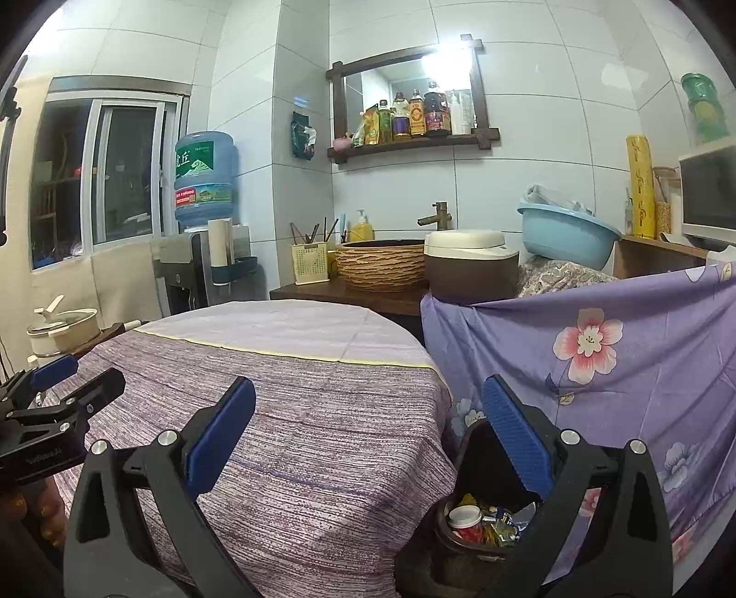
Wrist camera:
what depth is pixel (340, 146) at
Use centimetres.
113.2 cm.
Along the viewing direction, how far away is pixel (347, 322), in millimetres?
629 mm.
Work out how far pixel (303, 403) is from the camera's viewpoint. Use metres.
0.343 m.
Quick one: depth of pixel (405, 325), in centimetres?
78.7 cm.
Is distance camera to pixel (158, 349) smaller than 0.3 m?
No.
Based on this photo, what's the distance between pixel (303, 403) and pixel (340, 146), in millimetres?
1132 mm.
